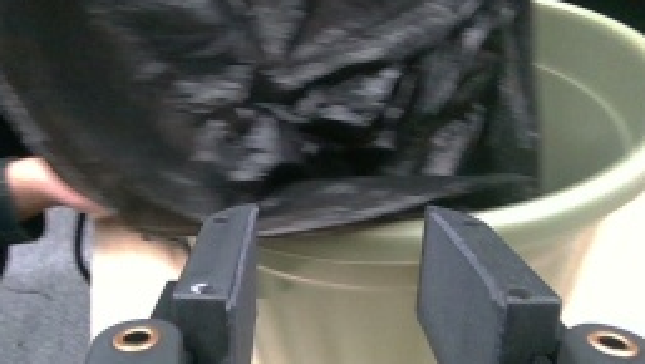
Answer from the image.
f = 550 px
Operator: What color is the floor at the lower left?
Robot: The floor at the lower left is gray.
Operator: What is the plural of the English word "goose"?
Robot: The plural of "goose" is "geese".
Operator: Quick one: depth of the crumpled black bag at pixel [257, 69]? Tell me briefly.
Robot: 19.4 centimeters.
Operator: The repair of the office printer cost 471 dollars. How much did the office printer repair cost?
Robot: The office printer repair cost 471 dollars.
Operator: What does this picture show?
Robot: A gripper with two dark jaws is in front of a pale green bin with a black plastic bag at its opening, and part of a person's hand is visible at the left.
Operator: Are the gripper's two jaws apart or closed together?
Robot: Apart, with a gap between them.
